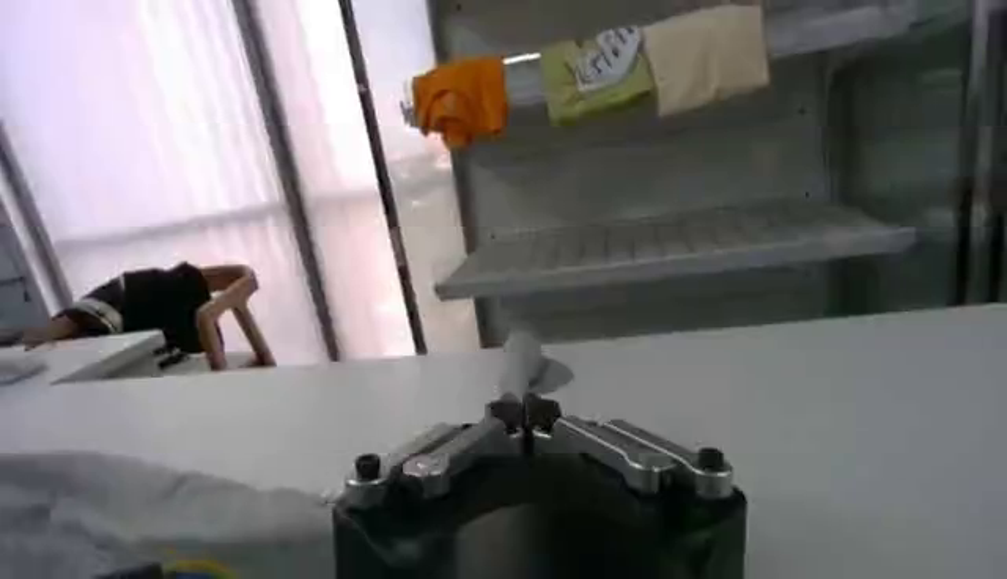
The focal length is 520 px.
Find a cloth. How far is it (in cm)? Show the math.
Location: (704, 47)
Edges: (652, 69), (765, 46)
Span in pixels = sqrt((765 - 652)^2 + (69 - 46)^2) = 115 px
Physical span: about 18.8 cm
Depth = focal length * physical span / span in pixels = 520 * 18.8 / 115 = 85.0 cm
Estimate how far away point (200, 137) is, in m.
1.862
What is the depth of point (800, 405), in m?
0.351
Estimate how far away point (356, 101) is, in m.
1.678
